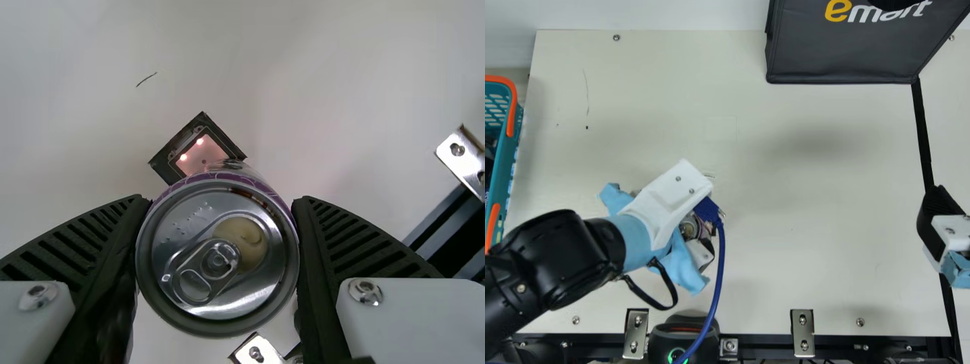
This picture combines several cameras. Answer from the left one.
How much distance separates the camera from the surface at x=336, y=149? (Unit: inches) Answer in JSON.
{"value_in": 11}
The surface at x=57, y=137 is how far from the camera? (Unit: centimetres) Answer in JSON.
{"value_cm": 27}
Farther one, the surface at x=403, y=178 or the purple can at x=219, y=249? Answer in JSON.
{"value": "surface at x=403, y=178"}
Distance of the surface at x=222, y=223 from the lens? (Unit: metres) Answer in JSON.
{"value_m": 0.10}
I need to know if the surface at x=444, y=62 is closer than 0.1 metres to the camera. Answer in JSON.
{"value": false}
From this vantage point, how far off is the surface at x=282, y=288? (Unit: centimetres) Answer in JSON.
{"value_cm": 10}
